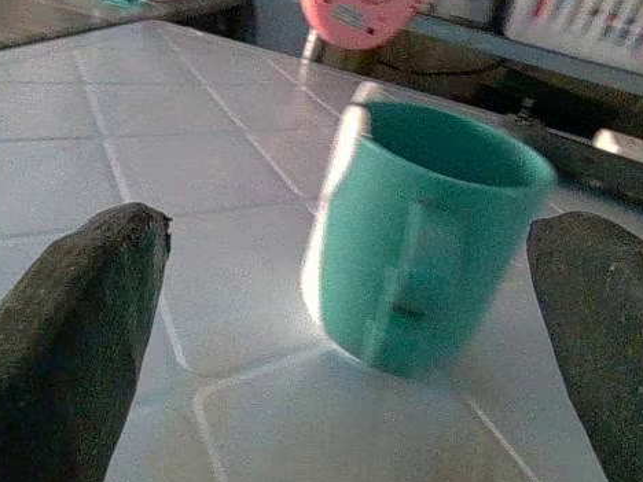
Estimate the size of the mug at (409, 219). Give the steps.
Physical size ≈ 11.1 cm
Edges: (341, 346), (465, 118)
Size in pixels = √((465 − 341)² + (346 − 118)²) = 260 px
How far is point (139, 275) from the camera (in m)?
0.087
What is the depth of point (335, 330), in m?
0.220
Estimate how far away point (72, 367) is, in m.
0.065
